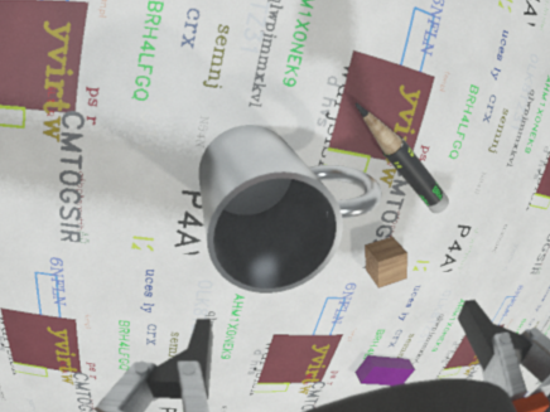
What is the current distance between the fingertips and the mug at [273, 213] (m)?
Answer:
About 0.131 m straight-line.
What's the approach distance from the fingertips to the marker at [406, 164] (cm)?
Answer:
13.8 cm forward.
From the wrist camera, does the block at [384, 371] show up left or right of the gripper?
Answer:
Easy: right.
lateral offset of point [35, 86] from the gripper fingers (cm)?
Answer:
Roughly 16.7 cm left for point [35, 86].
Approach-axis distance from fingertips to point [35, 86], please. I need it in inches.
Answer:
Roughly 4.9 in.
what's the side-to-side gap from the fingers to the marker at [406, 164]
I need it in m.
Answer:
Just about 0.075 m right.
